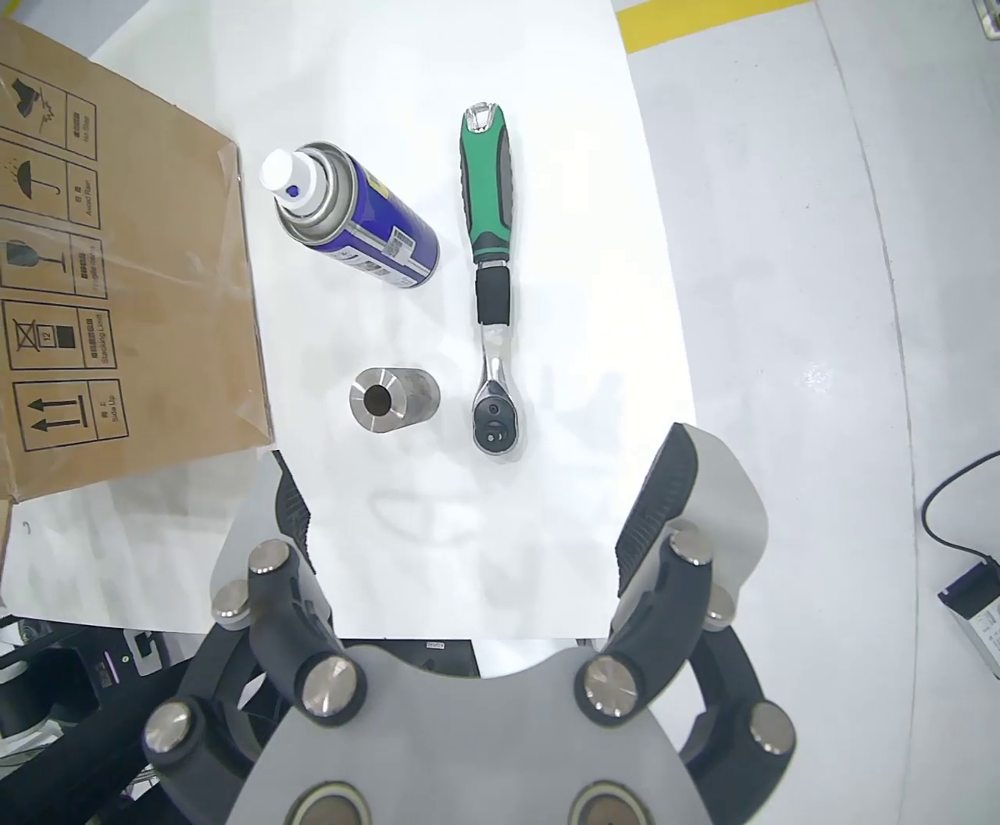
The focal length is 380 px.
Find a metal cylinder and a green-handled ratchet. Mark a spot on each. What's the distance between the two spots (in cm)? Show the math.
Metal cylinder: pixel (391, 399), depth ≈ 21.6 cm
Green-handled ratchet: pixel (487, 187), depth ≈ 20.7 cm
Offset in the image plane ≈ 13.2 cm
Depth offset = 21.6 - 20.7 = 0.9 cm
Distance = sqrt(offset in the image plane^2 + depth offset^2) = sqrt(13.2^2 + 0.9^2) = 13.2 cm
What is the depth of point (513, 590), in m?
0.265
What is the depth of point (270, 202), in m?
0.277
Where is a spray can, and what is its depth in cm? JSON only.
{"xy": [331, 205], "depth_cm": 15.6}
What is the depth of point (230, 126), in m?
0.276
